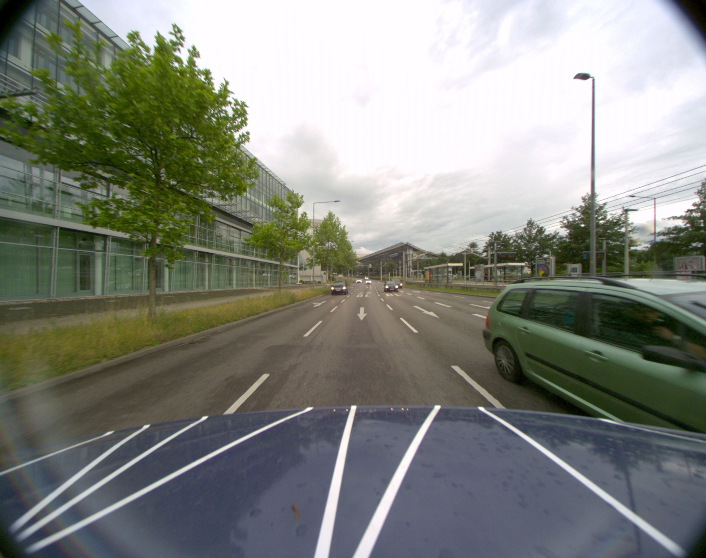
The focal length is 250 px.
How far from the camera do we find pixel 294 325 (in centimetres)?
976

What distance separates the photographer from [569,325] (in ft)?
8.95

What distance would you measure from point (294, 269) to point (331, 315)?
41.8 m

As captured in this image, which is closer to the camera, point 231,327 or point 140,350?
point 140,350

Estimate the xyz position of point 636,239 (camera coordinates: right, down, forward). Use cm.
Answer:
(3948, -584, 3466)

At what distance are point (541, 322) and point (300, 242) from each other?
1973 cm

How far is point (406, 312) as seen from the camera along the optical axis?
1280cm

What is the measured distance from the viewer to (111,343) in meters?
5.86

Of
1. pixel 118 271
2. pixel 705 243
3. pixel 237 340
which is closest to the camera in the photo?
pixel 237 340

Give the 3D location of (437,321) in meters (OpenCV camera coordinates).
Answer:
(3.30, 1.58, 9.88)

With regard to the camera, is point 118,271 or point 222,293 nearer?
point 118,271

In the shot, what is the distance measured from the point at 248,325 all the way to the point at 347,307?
7.00 metres

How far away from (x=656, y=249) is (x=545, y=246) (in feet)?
52.6

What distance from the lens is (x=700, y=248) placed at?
2635cm

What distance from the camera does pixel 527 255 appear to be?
52.0 metres

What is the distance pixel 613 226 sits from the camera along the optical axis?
36405 millimetres

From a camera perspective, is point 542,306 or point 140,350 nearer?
point 542,306

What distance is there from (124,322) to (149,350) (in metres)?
1.10

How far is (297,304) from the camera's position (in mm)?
18197

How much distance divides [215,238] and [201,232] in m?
1.97

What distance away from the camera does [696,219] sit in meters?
26.7

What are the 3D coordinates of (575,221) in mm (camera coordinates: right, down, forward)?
(32393, -8850, 36377)

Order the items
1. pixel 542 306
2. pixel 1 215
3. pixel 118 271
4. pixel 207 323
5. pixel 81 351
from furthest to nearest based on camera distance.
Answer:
pixel 118 271, pixel 1 215, pixel 207 323, pixel 81 351, pixel 542 306
